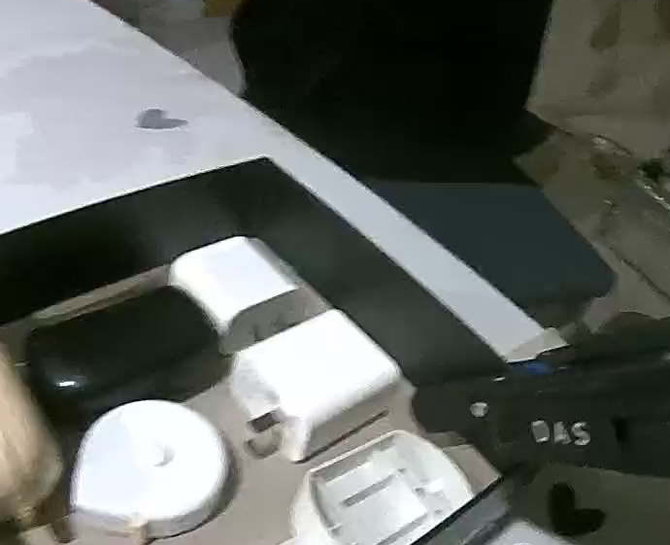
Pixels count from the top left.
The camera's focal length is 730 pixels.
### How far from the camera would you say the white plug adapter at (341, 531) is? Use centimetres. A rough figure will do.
23

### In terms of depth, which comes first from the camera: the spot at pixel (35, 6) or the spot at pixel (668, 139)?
spot at pixel (35, 6)

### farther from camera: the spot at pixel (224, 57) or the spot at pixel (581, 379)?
spot at pixel (224, 57)

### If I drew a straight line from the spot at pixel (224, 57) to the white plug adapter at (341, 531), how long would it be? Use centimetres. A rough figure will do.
215

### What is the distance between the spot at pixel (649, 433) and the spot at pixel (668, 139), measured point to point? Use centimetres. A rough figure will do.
213

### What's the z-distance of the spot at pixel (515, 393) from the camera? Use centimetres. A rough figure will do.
22

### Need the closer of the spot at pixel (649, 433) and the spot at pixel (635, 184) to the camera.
spot at pixel (649, 433)

